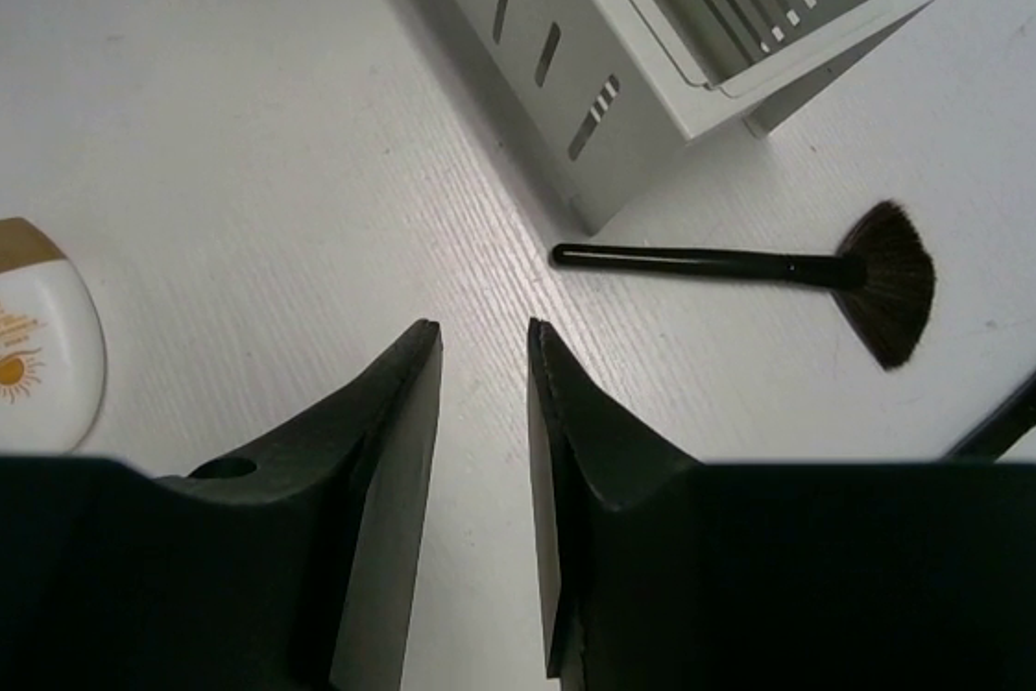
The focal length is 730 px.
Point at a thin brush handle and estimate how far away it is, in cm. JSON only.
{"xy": [835, 274], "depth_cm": 34.1}
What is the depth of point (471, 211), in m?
0.338
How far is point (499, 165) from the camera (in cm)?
34.4
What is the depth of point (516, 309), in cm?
33.1
